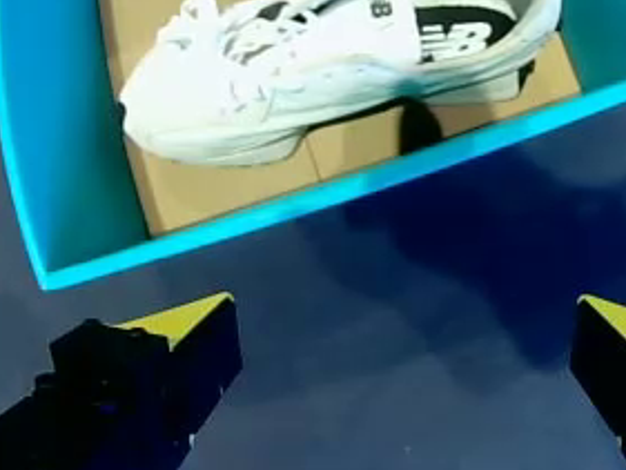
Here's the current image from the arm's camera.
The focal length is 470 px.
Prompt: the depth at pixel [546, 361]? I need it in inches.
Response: 13.5

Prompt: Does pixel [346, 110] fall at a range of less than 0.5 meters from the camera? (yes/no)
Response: yes

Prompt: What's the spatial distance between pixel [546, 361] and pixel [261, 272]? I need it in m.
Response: 0.238

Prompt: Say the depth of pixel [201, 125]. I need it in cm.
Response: 27.4

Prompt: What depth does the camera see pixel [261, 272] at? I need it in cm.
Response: 35.9

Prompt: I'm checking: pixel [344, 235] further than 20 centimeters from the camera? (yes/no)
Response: yes

